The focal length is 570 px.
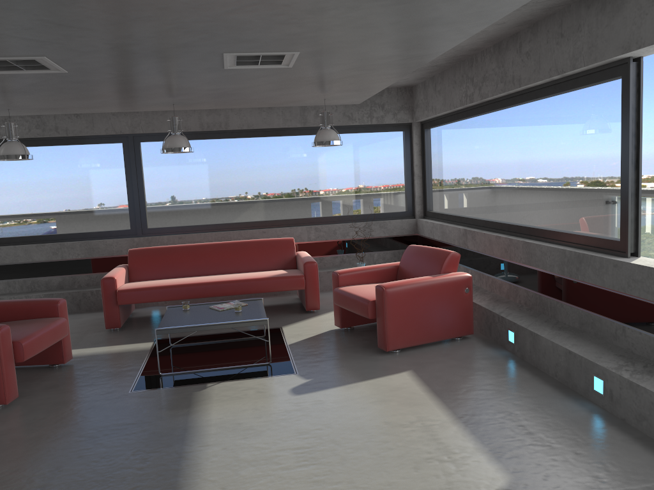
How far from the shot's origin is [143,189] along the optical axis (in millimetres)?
8280

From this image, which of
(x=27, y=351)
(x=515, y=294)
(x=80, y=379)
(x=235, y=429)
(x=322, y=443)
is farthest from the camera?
(x=515, y=294)

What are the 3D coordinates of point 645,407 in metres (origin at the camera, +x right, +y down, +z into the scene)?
(1.99, 1.01, 3.53)

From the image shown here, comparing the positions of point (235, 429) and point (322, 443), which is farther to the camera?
point (235, 429)

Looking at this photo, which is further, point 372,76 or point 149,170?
point 149,170

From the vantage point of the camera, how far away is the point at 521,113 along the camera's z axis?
5879mm

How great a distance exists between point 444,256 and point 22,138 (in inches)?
239

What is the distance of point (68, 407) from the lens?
449cm

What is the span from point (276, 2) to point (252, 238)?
570 centimetres

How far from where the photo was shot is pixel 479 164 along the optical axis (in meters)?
6.95

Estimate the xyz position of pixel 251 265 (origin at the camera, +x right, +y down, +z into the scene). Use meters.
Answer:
(-1.02, 0.27, 7.67)

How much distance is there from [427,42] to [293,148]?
183 inches

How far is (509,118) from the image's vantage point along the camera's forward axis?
6.14 metres

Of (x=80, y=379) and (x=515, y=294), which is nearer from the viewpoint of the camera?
(x=80, y=379)

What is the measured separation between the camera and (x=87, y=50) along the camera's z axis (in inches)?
151

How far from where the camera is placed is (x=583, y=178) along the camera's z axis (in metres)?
4.93

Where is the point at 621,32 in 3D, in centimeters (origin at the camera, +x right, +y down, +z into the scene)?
(211, -153, 406)

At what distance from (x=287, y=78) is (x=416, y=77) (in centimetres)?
303

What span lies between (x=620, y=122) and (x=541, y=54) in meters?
1.08

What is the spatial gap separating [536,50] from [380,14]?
96.1 inches

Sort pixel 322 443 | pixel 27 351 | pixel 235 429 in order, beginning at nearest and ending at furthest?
pixel 322 443 → pixel 235 429 → pixel 27 351

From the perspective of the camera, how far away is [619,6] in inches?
159

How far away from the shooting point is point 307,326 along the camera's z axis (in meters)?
6.51
